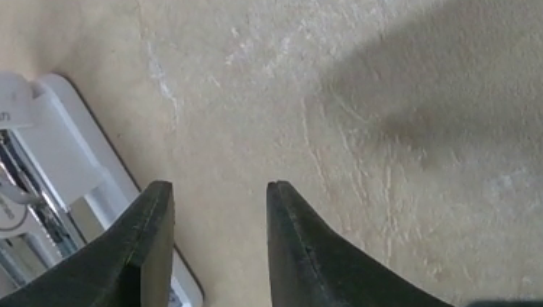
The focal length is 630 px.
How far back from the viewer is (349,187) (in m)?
0.176

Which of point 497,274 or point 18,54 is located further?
point 18,54

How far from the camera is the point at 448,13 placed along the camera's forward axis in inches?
5.46

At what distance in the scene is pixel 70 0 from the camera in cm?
20.0

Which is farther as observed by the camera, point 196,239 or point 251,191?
point 196,239

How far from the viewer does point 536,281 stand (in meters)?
0.159

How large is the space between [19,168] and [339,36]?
4.59 inches

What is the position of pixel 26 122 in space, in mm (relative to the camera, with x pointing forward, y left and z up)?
(201, 81, 10)

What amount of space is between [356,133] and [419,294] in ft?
0.283

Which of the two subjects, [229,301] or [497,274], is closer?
[497,274]

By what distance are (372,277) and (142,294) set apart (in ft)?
0.107

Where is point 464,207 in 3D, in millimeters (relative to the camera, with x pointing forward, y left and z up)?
(160, -47, -13)

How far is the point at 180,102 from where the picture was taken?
0.195 m

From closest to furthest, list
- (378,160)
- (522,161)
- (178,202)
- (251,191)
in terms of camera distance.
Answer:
1. (522,161)
2. (378,160)
3. (251,191)
4. (178,202)

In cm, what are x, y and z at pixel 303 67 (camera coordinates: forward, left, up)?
(16.5, -0.8, 2.3)

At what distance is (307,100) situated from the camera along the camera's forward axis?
6.67 inches

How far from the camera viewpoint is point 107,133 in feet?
0.726

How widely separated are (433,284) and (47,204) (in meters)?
0.125

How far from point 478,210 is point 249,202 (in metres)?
0.071

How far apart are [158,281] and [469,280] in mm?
91

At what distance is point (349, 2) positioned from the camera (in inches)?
5.88

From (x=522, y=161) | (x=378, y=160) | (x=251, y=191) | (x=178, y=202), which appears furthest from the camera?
(x=178, y=202)

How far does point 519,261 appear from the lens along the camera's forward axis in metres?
0.159
